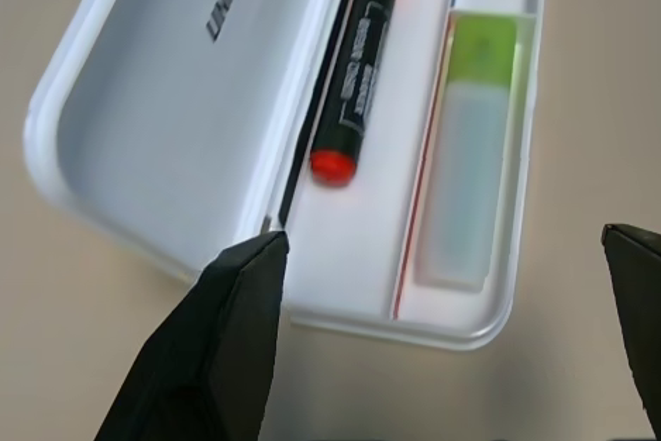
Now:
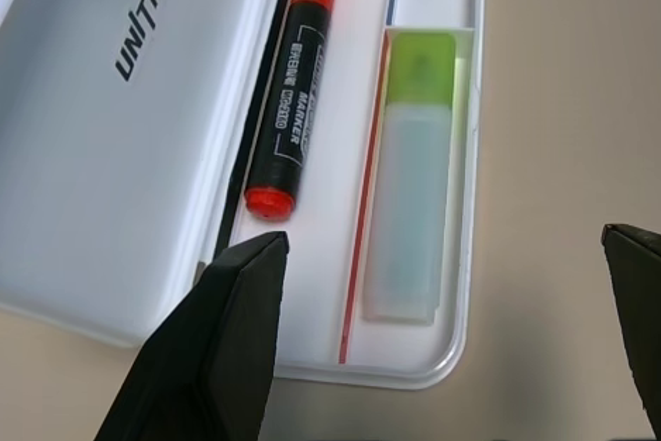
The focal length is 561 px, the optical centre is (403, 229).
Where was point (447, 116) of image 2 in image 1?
[505, 97]
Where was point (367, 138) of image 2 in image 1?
[426, 113]
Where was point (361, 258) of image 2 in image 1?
[416, 224]
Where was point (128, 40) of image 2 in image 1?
[218, 3]
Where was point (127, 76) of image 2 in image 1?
[215, 37]
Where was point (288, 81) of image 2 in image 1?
[355, 54]
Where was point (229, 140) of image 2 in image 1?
[297, 105]
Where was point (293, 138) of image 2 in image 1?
[357, 108]
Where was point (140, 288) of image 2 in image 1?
[213, 233]
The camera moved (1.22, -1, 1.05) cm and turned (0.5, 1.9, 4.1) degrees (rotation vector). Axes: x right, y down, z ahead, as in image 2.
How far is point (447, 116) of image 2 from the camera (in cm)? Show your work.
Match in image 1: (505, 97)
Lens distortion: small
With the camera's turn undone = (505, 97) rotated by (-0.5, -1.9, -4.1) degrees = (476, 97)
Parallax in x = 476 − 447 = 29 px
Pixels from centre = 476 − 403 = 73 px
Depth = (focal length × move right − pixels from centre × move ahead) ÷ parallax = (561 × 1.22 − 73 × 1.05) ÷ 29 = (684.42 − 76.65) ÷ 29 = 607.77 ÷ 29 = 21.0 cm
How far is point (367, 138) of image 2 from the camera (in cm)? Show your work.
Match in image 1: (426, 113)
Lens distortion: small
With the camera's turn undone = (426, 113) rotated by (-0.5, -1.9, -4.1) degrees = (399, 117)
Parallax in x = 399 − 367 = 32 px
Pixels from centre = 399 − 403 = -4 px
Depth = (focal length × move right − pixels from centre × move ahead) ÷ parallax = (561 × 1.22 − (-4) × 1.05) ÷ 32 = (684.42 − (-4.2)) ÷ 32 = 688.62 ÷ 32 = 21.5 cm
